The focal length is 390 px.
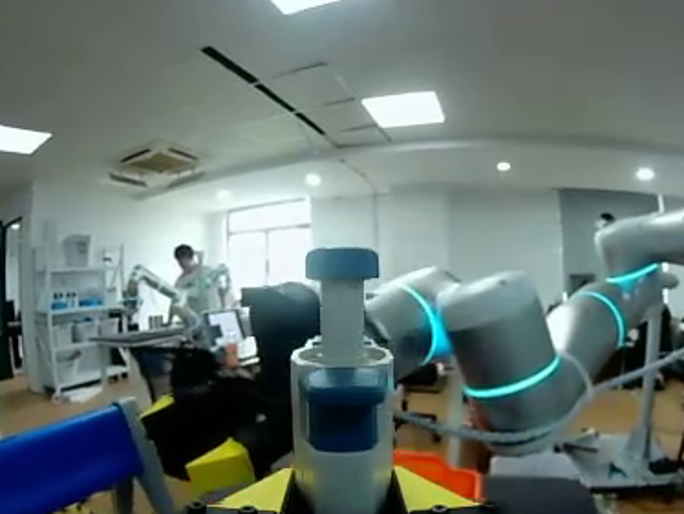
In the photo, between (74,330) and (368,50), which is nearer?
(368,50)

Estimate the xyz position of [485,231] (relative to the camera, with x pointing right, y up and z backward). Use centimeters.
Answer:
(194.0, 39.5, -505.2)

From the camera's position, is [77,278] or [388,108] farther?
[77,278]

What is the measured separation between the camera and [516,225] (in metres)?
4.959

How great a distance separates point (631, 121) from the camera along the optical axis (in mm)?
2655

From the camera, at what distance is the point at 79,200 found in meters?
4.135

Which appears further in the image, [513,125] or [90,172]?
[90,172]

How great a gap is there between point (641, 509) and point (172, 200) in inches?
243.22

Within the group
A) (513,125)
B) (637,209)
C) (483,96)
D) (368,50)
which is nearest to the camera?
(368,50)

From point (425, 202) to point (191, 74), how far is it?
12.142 ft

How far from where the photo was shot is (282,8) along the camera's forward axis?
173.7cm

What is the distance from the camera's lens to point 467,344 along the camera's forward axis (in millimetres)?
331

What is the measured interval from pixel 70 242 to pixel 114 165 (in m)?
1.055

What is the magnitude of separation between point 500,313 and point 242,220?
236.05 inches

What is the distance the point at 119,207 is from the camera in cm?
473.1

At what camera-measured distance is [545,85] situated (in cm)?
245.1

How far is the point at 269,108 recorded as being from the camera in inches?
121.46

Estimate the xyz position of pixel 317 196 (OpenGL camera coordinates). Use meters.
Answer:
(-0.360, 0.900, -5.718)

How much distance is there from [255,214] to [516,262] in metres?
3.908

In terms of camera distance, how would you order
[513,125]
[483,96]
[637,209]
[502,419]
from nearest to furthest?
[502,419]
[483,96]
[513,125]
[637,209]

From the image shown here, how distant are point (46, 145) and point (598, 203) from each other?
21.735ft

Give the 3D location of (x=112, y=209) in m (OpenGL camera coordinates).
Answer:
(-3.090, 0.769, -4.623)

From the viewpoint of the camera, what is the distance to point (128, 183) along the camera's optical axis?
169.70 inches
